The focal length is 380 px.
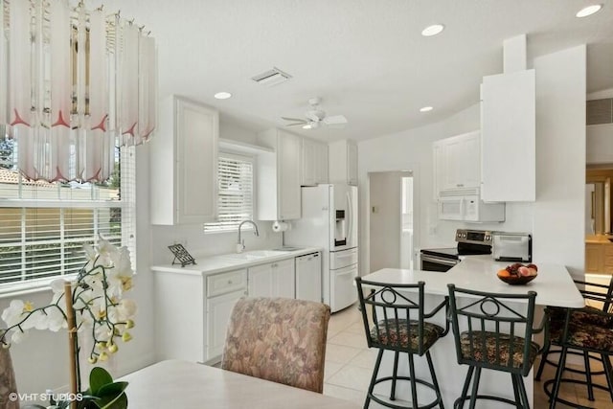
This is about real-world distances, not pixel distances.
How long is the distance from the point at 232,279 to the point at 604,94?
181 inches

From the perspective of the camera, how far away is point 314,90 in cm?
369

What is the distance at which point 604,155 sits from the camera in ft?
13.8

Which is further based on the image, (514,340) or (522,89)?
(522,89)

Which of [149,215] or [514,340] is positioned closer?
[514,340]

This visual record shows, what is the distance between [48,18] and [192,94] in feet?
8.23

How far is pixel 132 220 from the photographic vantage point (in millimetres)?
3406

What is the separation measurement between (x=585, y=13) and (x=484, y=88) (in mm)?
793

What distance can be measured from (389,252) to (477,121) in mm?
2885

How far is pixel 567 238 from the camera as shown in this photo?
11.0ft

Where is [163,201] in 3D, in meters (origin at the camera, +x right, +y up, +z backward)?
(-1.31, 0.03, -3.46)

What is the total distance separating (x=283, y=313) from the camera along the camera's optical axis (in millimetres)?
1683

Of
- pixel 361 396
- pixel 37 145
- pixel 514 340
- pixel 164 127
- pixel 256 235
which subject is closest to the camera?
pixel 37 145

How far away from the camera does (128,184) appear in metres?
3.40

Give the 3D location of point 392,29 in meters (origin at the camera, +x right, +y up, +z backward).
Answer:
(0.59, 1.21, -2.61)

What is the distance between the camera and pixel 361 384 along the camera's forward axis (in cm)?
308

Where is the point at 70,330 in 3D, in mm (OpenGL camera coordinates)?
(-535, -286, -854)

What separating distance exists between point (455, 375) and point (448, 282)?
634mm

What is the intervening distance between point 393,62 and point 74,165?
2742 millimetres

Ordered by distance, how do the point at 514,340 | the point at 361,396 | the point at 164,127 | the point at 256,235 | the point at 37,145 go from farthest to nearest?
the point at 256,235
the point at 164,127
the point at 361,396
the point at 514,340
the point at 37,145

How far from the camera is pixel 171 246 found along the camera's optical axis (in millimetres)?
3703

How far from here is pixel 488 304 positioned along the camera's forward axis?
244 centimetres

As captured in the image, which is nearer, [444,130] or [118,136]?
[118,136]
